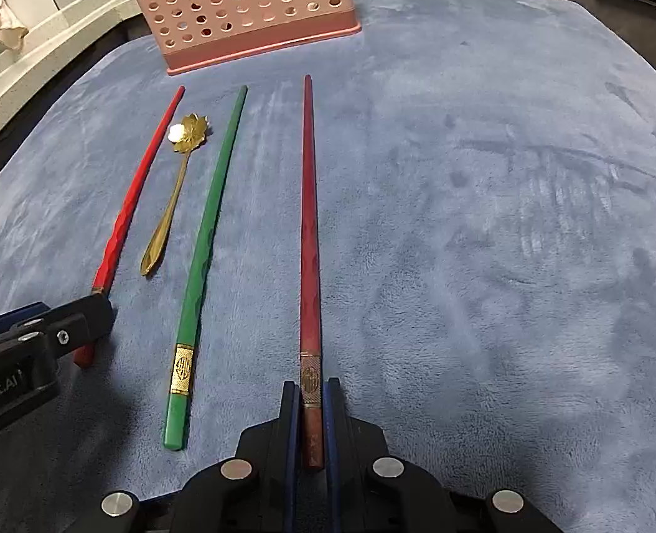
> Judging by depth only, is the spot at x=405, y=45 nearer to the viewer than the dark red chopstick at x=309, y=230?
No
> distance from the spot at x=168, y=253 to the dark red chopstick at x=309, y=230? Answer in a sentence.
As the crow flies, the spot at x=168, y=253 to the dark red chopstick at x=309, y=230 is 0.069 metres.
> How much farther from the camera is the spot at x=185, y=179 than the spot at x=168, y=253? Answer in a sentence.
Taking the spot at x=168, y=253 as the reference, the spot at x=185, y=179 is farther away by 0.032 metres.
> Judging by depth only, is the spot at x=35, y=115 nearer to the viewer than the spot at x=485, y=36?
No
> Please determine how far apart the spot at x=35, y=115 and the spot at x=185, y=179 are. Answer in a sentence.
The straight-line distance between the spot at x=35, y=115 and the spot at x=185, y=179 is 0.455 metres.
